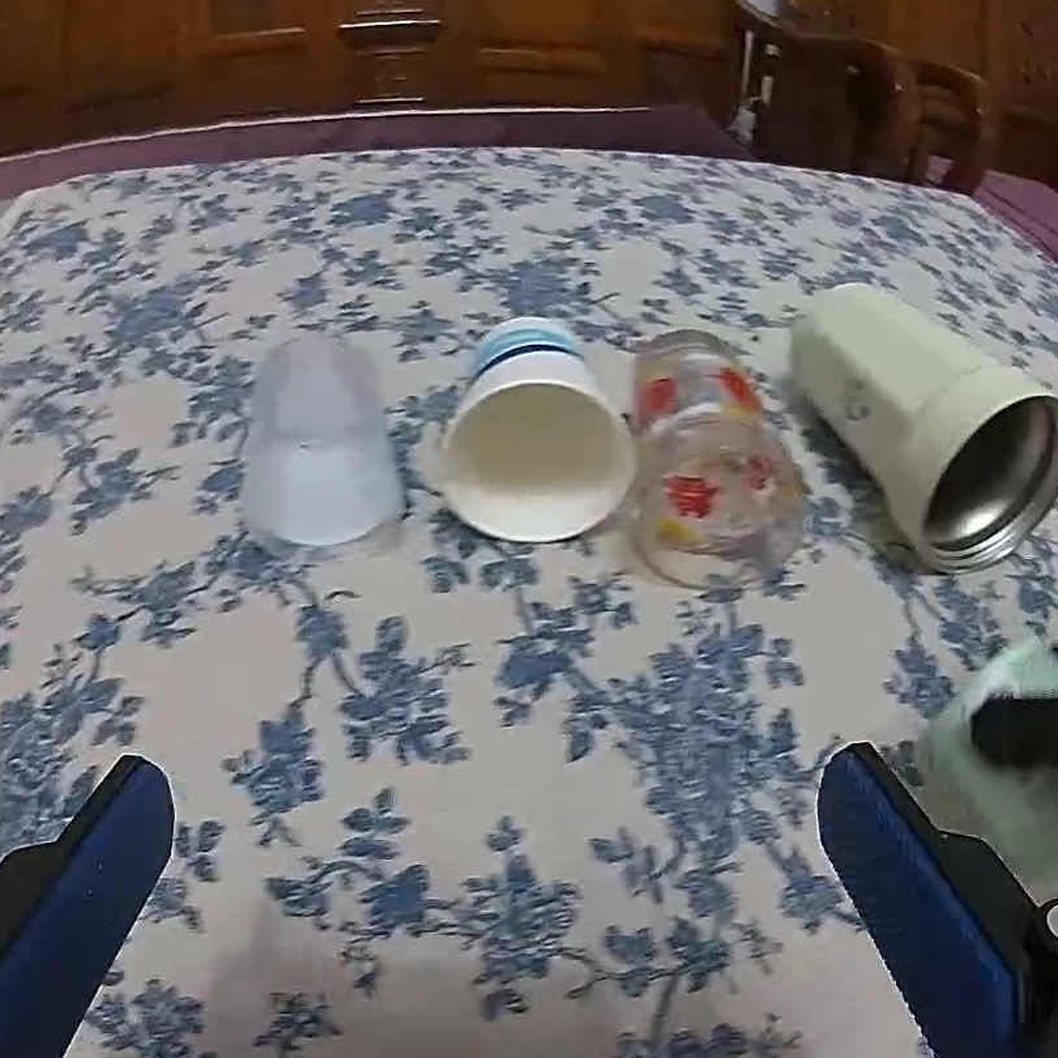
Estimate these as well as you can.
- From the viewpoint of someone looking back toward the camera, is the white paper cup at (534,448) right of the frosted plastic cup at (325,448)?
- No.
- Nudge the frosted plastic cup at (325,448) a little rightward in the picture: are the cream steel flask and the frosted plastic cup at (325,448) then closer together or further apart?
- Closer together.
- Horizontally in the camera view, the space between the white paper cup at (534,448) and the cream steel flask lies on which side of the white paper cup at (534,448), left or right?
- Right.
